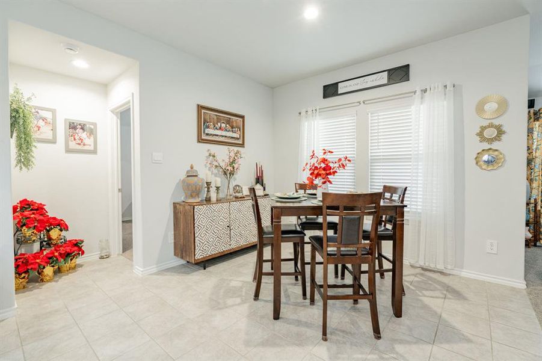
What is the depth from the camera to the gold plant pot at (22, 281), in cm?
246.7
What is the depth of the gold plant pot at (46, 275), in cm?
265.6
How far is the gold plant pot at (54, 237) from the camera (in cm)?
288.7
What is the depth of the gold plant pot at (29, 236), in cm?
266.7
